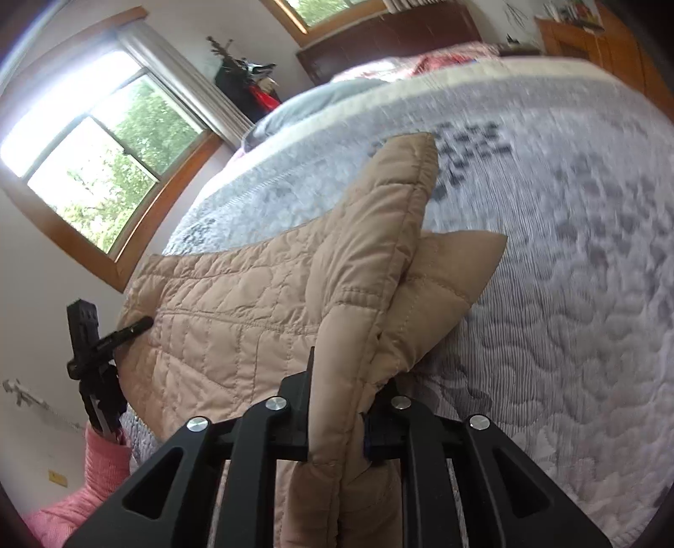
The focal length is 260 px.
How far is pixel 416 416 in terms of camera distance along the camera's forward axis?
71 millimetres

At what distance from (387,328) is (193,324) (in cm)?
23.3

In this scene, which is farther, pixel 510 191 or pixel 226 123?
pixel 226 123

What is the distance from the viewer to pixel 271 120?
1.008 m

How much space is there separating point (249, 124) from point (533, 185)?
7.803 feet

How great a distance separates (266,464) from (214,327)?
20.0 cm

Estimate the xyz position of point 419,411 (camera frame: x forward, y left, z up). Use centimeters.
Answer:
(7.4, -2.7, -4.1)

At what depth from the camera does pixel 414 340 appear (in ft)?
0.324

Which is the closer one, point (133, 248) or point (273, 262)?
point (273, 262)

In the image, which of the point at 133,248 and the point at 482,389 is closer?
the point at 482,389

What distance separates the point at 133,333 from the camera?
30.2 centimetres

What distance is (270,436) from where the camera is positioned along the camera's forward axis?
65 millimetres

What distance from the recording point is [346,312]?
0.305 ft

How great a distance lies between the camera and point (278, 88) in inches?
90.50

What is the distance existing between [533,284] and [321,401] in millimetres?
170

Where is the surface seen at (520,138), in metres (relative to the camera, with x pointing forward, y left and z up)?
(0.212, -0.222, 0.179)

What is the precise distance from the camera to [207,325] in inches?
9.15

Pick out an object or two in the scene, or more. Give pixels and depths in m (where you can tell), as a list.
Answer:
- pink sleeve [101, 464]
- window [97, 169]
- jacket [236, 304]: 0.229 m
